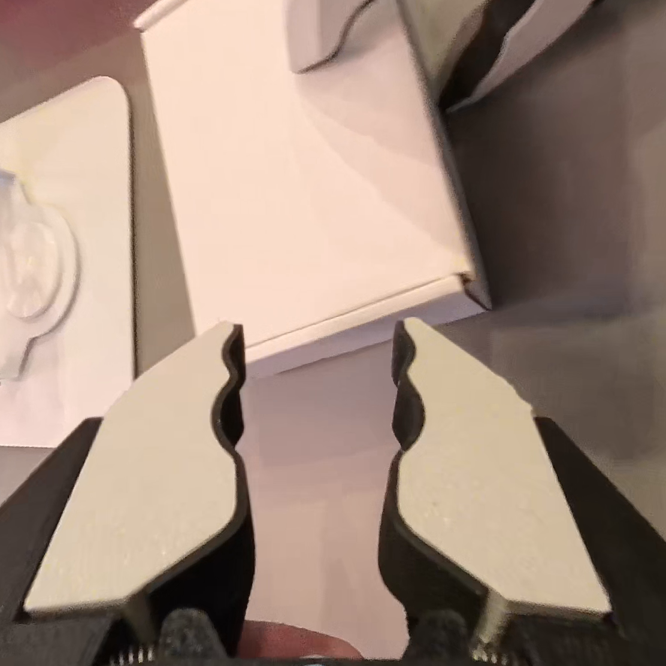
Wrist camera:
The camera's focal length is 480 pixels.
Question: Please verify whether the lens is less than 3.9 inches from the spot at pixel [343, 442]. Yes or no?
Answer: No.

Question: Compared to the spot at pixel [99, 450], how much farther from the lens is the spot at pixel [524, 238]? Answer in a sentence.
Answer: In this image, the spot at pixel [524, 238] is behind the spot at pixel [99, 450] by roughly 4.3 inches.

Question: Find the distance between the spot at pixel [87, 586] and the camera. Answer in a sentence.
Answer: The spot at pixel [87, 586] lies at roughly 2.4 inches from the camera.

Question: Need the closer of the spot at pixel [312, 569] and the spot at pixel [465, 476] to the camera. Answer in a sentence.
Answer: Checking the spot at pixel [312, 569] against the spot at pixel [465, 476], the one with less depth is the spot at pixel [465, 476].

